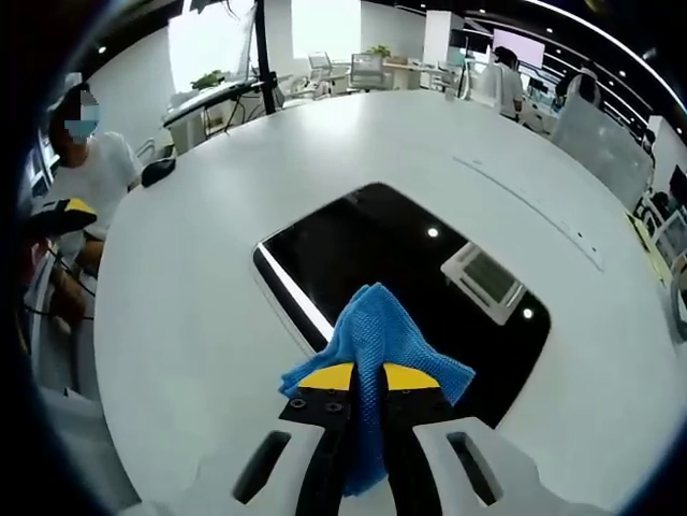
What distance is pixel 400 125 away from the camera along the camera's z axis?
39.7 cm

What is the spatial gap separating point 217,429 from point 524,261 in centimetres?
31.1

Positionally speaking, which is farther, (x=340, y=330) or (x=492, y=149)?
(x=492, y=149)

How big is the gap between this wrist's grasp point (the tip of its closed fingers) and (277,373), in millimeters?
68

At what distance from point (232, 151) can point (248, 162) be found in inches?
3.77

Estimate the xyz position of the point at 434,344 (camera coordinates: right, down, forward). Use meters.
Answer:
(0.055, 0.057, 0.142)

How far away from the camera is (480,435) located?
4.7 cm

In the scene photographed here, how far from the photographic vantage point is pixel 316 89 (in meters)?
3.091

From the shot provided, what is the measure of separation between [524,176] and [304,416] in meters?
0.447

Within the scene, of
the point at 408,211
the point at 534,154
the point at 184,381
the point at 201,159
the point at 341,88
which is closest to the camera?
the point at 184,381

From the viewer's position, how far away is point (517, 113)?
4.306ft

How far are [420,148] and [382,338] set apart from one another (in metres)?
0.319

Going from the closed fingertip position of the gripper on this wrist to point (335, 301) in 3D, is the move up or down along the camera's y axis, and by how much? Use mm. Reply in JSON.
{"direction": "up", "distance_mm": 26}

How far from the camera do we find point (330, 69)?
273.9 cm

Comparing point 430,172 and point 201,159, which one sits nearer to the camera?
point 430,172

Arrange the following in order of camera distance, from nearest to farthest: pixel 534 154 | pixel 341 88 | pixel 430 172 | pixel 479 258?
pixel 479 258 < pixel 430 172 < pixel 534 154 < pixel 341 88

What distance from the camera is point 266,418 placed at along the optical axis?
0.380ft

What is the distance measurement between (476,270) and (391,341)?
109 mm

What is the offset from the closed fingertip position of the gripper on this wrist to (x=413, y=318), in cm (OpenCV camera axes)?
(3.1, -1.5, 2.7)

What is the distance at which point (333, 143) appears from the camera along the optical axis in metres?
0.336

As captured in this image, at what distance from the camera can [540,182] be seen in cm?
29.6

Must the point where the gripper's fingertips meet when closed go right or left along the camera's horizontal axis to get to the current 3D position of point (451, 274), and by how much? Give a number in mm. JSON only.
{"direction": "right", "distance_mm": 69}

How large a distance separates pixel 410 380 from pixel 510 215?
249 millimetres

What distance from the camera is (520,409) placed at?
10.8 cm

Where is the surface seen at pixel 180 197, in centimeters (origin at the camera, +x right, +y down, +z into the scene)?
(-27.7, -10.3, 27.2)

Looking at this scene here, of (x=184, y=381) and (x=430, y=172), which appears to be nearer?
(x=184, y=381)

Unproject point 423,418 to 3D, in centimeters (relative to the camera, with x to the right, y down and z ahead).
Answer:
(2.4, 5.5, 6.3)
